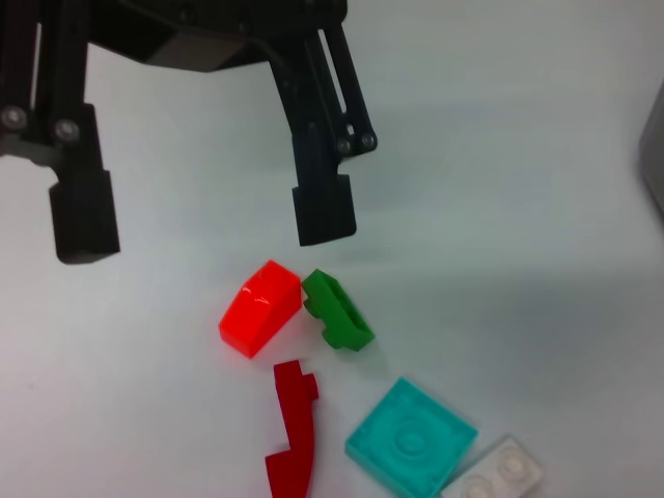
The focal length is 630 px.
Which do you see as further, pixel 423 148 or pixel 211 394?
pixel 423 148

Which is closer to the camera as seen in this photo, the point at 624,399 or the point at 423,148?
the point at 624,399

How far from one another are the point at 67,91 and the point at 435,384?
0.155 metres

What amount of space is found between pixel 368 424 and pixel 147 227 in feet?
0.439

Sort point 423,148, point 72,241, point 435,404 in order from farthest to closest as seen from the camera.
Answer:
point 423,148
point 435,404
point 72,241

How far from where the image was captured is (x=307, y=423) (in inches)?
8.36

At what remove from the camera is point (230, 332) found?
0.229 metres

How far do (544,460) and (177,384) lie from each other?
0.425 ft

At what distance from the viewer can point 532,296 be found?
254 millimetres

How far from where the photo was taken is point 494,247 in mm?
271

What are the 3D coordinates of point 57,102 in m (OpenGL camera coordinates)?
(-0.058, 0.031, -0.131)

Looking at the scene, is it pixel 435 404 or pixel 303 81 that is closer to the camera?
pixel 303 81

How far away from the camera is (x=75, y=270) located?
0.860ft

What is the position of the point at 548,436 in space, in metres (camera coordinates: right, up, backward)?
(0.072, -0.062, -0.216)

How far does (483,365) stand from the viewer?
0.234 m

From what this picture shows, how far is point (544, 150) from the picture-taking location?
1.021 ft

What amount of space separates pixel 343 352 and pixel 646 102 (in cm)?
22.3

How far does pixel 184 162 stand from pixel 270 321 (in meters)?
0.111

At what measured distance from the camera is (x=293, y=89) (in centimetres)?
18.3

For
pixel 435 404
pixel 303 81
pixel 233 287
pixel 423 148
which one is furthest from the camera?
pixel 423 148

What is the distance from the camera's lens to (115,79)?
0.347 m

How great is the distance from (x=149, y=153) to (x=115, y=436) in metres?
0.146

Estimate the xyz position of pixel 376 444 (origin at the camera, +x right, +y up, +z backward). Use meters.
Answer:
(0.012, -0.063, -0.206)
